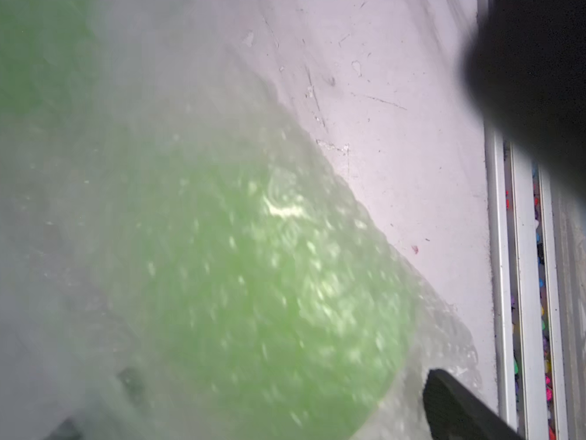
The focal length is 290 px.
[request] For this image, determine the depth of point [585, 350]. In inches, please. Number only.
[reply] 8.9
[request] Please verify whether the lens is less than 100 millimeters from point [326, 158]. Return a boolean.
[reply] False
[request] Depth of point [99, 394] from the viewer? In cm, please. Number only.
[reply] 13.9
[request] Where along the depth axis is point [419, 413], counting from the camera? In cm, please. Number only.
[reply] 17.0
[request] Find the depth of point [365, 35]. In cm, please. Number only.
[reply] 20.2
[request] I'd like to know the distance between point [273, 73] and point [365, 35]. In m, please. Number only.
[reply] 0.075
